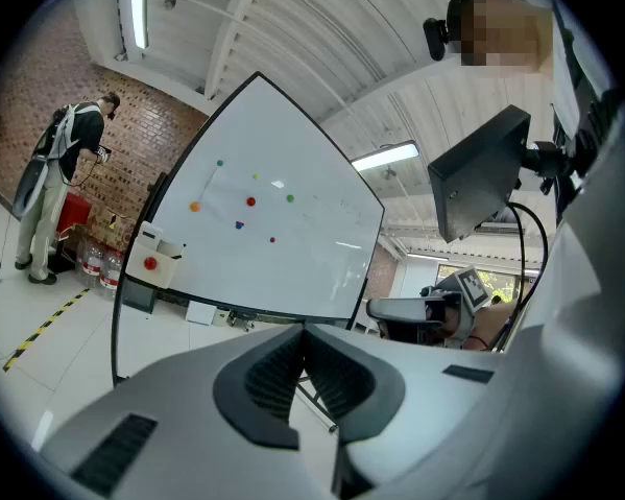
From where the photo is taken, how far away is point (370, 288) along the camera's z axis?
14.891 feet

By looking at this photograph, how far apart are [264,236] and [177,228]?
309 millimetres

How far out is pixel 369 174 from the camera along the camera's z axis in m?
2.594

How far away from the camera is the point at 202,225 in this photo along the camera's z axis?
0.444 meters

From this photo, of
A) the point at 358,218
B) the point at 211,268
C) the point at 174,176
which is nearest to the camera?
the point at 174,176

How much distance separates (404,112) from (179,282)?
2339mm

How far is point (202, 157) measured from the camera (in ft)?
1.318

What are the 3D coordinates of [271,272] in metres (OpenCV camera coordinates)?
(-0.170, 0.097, 0.644)

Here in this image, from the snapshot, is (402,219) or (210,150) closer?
(210,150)

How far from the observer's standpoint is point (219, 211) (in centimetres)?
47.3

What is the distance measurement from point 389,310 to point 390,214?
3.902 meters

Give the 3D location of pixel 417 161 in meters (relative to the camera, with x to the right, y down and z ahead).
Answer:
(1.532, -1.251, 1.843)

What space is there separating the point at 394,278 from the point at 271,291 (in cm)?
557.9

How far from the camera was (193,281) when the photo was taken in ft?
1.465

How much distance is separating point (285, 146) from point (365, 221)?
0.724m

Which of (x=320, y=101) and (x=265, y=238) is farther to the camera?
(x=320, y=101)

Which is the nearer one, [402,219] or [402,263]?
[402,219]

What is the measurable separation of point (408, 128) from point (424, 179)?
98.5 centimetres

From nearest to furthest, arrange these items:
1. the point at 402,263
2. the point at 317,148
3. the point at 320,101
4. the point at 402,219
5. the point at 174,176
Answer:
the point at 174,176 < the point at 317,148 < the point at 320,101 < the point at 402,219 < the point at 402,263

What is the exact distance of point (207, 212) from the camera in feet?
1.464

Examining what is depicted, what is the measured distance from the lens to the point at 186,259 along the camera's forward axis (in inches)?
16.62

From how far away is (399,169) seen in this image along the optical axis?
215.2 centimetres

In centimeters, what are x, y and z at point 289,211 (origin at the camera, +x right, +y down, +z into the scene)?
(-9.9, -16.7, 66.1)
